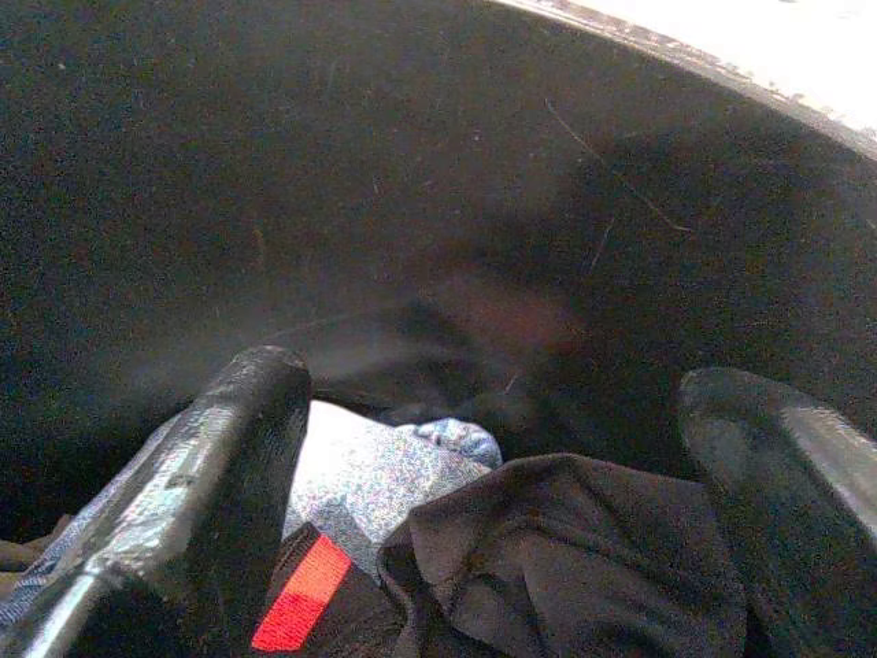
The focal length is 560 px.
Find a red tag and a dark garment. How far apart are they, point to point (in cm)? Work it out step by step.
Red tag: pixel (311, 586), depth ≈ 18.2 cm
Dark garment: pixel (562, 554), depth ≈ 16.8 cm
Difference across the image ≈ 8.1 cm
Depth difference = 18.2 - 16.8 = 1.4 cm
Straight-line distance = √(difference across the image² + depth difference²) = √(8.1² + 1.4²) = 8.2 cm
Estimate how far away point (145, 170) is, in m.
0.157
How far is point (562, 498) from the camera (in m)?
0.174
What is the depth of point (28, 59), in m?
0.131
